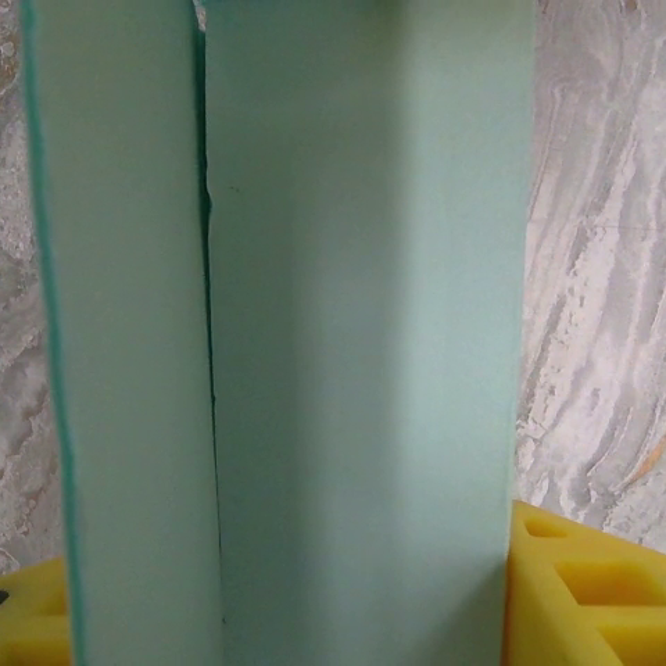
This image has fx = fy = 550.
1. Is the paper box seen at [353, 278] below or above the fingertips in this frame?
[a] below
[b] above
b
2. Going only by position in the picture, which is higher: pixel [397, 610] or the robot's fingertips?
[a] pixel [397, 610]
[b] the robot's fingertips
b
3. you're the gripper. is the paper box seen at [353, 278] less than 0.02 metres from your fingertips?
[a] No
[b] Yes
a
